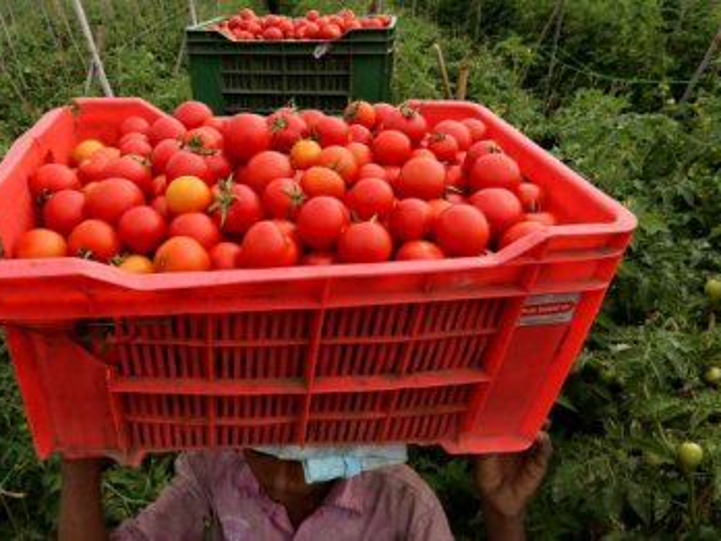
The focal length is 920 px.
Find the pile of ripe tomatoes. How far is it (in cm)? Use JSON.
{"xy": [282, 189], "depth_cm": 86.4}
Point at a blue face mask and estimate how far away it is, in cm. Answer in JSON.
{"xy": [338, 459], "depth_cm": 82.7}
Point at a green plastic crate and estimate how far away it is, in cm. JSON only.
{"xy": [289, 71], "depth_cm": 183.0}
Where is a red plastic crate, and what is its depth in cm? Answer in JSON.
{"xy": [289, 324], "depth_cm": 73.7}
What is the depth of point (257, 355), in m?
0.756
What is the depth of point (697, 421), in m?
1.005
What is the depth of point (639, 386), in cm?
108.8
